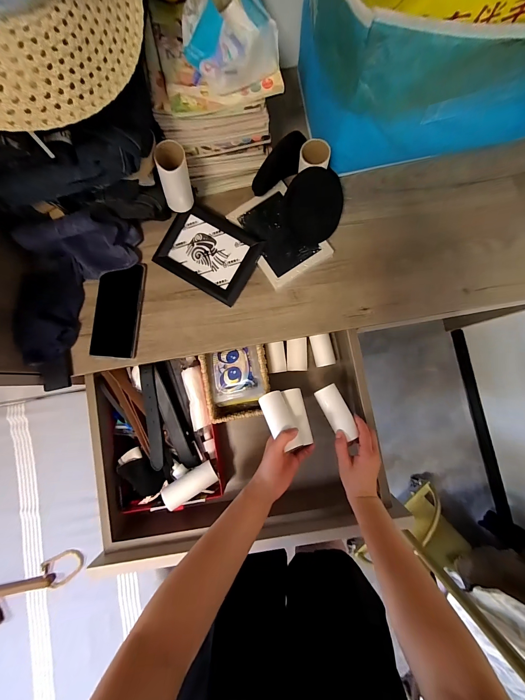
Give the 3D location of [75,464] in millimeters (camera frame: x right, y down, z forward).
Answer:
(-521, 319, 789)

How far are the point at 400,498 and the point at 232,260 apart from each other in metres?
1.12

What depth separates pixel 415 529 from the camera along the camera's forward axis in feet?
3.13

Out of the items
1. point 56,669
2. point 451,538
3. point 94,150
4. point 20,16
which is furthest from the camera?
point 451,538

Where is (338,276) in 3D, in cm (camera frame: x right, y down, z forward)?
(12.7, -12.4, 47.5)

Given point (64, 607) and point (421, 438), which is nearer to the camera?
point (64, 607)

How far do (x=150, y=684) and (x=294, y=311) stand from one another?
45.3cm

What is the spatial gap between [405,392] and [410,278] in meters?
0.79

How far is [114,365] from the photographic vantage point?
480 millimetres

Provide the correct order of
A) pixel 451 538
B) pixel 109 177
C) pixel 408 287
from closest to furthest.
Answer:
pixel 109 177, pixel 408 287, pixel 451 538

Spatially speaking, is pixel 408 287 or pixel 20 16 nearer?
pixel 20 16

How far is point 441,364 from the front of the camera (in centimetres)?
113.9

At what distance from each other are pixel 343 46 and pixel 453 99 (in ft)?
0.54

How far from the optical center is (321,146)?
1.291 ft

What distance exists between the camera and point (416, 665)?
313 mm

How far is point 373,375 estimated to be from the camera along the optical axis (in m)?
1.17

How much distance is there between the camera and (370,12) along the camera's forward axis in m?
0.28

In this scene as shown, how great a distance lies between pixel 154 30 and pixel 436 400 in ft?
4.09

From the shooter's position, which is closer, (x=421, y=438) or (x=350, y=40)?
(x=350, y=40)

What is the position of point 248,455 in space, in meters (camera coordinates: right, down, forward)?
(-0.030, 0.228, 0.614)

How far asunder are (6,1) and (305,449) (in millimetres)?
595

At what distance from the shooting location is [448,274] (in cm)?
46.3

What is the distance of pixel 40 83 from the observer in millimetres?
248
